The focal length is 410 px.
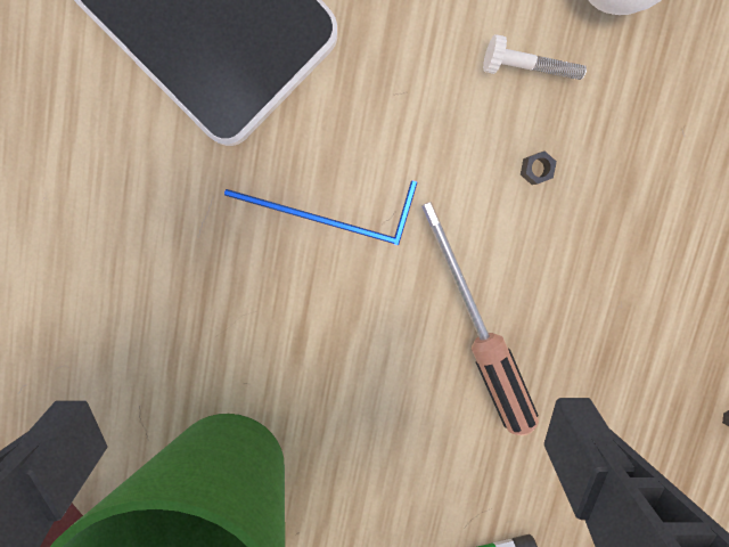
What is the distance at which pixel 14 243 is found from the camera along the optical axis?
0.188 meters

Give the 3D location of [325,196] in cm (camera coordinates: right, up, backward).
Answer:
(-1.8, 3.5, -19.1)

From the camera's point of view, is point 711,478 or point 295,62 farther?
point 711,478

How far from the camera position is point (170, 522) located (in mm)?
192

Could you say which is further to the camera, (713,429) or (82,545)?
(713,429)

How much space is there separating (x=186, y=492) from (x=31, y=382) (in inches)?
4.87

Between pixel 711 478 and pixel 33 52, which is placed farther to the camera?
pixel 711 478

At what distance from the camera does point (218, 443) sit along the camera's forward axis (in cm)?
16.9

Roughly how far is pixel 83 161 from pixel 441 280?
6.74 inches

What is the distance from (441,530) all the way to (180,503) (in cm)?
14.9

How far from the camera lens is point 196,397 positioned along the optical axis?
0.203 metres

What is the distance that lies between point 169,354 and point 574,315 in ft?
0.651

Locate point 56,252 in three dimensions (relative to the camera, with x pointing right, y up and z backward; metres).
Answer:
(-0.141, 0.010, -0.190)

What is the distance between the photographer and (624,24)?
185 mm

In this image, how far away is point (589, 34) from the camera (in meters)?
0.185

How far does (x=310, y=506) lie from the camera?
21.4 cm

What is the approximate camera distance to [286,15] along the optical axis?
0.561 feet

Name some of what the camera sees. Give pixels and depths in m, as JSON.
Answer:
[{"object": "bolt", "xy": [527, 60], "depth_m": 0.176}, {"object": "nut", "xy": [547, 168], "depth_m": 0.189}, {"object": "hex key", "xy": [332, 221], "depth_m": 0.190}, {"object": "screwdriver", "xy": [490, 350], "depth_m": 0.188}, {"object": "cup", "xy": [201, 482], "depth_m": 0.140}]
